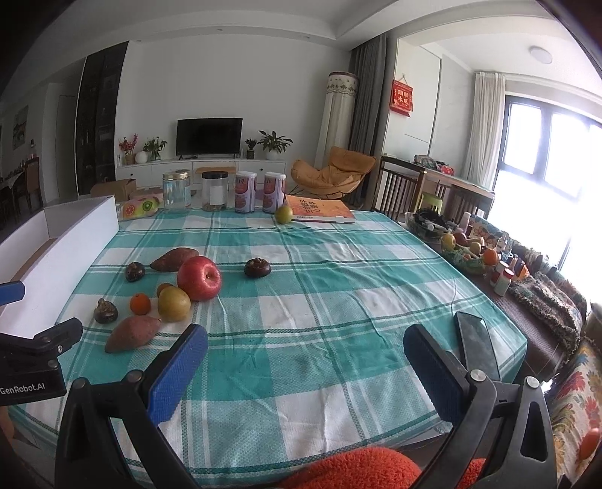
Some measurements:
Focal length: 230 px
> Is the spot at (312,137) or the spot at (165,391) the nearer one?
spot at (165,391)
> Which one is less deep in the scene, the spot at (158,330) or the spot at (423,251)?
spot at (158,330)
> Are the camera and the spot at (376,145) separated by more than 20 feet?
No
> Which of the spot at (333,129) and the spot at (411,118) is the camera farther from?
spot at (333,129)
